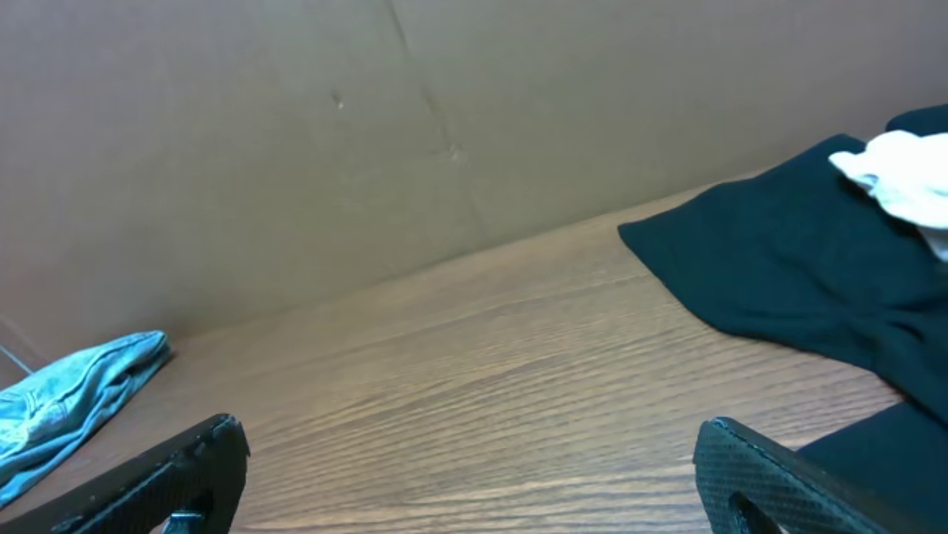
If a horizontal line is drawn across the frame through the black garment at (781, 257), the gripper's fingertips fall below it.
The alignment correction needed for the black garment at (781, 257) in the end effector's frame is 25.6 centimeters to the right and 8.7 centimeters down.
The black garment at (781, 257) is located 39.8 centimeters from the end effector's fingertips.
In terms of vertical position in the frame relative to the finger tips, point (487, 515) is further down.
